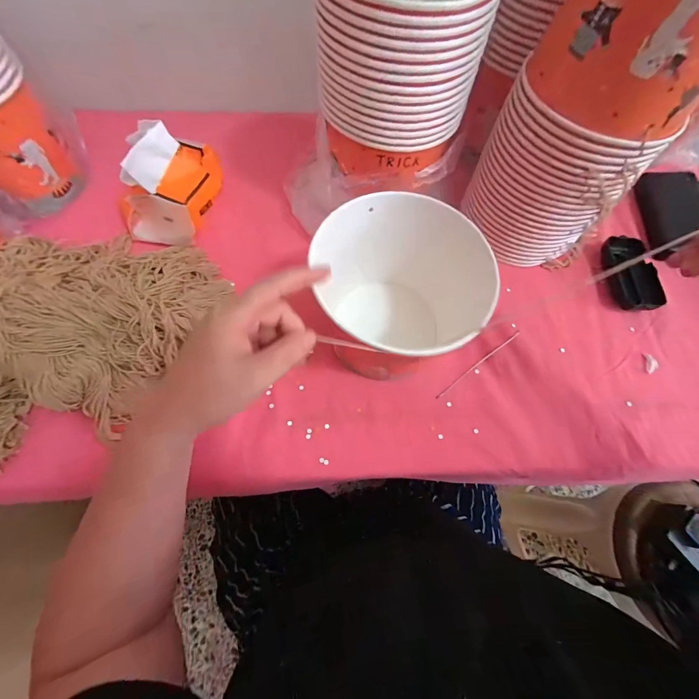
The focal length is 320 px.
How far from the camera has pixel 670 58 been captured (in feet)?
0.79

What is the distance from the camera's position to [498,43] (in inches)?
15.38

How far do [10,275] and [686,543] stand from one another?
38.55 inches

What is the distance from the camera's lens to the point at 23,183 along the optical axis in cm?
42.2

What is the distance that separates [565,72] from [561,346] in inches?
10.95

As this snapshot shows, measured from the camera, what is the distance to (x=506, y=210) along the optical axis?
0.39 metres

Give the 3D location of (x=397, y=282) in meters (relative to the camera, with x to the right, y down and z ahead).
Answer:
(0.057, -0.079, 0.384)

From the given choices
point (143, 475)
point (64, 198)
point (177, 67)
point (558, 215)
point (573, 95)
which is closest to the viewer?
point (143, 475)

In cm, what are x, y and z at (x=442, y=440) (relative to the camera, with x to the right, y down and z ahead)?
(10.4, 10.2, 36.2)

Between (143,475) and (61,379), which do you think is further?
(61,379)

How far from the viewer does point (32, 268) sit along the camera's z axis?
13.79 inches

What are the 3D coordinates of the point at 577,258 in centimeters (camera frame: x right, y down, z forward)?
(31.3, -12.5, 44.3)

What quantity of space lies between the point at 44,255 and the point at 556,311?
63.1cm

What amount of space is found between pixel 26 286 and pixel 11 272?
52mm

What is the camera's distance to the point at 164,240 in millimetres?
431

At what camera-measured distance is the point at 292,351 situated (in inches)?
8.83

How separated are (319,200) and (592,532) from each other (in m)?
0.83

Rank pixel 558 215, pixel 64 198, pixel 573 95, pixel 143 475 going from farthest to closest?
pixel 64 198 → pixel 558 215 → pixel 573 95 → pixel 143 475

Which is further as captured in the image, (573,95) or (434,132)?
(434,132)

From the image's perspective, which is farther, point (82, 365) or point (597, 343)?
point (597, 343)

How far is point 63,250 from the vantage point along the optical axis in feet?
1.30

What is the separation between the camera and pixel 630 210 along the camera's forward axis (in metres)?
0.49

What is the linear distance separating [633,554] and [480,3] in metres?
0.80
